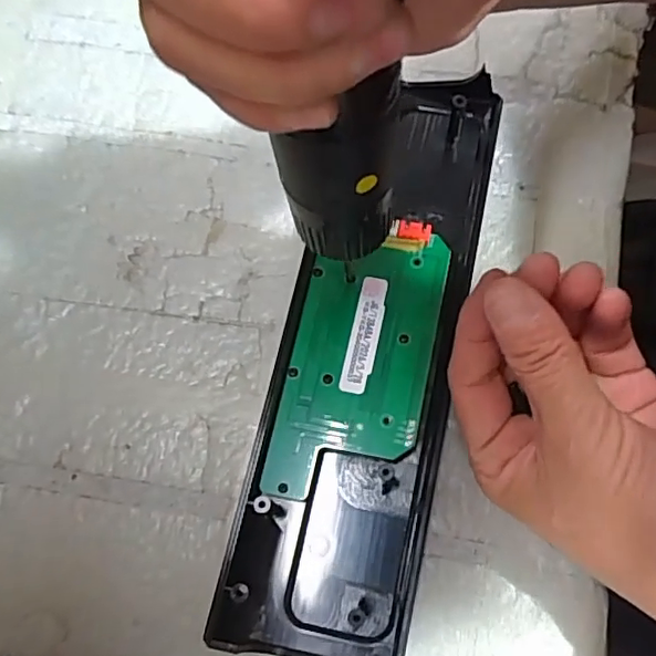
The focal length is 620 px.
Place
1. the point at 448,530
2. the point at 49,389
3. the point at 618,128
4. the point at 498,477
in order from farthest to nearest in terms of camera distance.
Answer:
the point at 618,128 → the point at 49,389 → the point at 448,530 → the point at 498,477

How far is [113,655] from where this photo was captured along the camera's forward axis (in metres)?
0.221

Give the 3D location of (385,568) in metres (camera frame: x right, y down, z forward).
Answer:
(0.022, 0.090, 0.223)

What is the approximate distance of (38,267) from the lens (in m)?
0.277

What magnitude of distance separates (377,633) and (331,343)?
11.1cm

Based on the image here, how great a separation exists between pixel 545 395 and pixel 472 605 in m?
0.095

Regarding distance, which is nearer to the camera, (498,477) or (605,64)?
(498,477)

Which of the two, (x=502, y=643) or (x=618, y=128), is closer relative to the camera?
(x=502, y=643)

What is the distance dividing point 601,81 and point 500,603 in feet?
0.777

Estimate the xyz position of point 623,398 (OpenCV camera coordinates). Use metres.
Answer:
(0.100, 0.024, 0.201)

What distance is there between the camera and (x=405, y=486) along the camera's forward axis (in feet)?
0.758

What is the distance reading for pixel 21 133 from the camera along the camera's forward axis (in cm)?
30.1

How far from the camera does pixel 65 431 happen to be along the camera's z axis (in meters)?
0.251

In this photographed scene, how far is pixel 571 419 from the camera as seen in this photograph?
0.169 meters

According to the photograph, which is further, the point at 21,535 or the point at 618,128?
the point at 618,128

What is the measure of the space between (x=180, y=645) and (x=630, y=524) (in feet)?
0.534

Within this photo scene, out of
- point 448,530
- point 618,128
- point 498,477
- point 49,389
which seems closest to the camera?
point 498,477

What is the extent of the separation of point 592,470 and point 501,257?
0.401ft

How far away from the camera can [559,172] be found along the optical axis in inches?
10.98

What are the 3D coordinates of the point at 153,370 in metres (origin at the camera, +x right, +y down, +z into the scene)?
(-0.071, 0.018, 0.257)

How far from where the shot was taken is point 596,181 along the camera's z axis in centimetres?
27.7

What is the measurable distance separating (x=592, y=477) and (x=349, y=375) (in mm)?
103

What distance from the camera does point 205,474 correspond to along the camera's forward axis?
0.243 metres
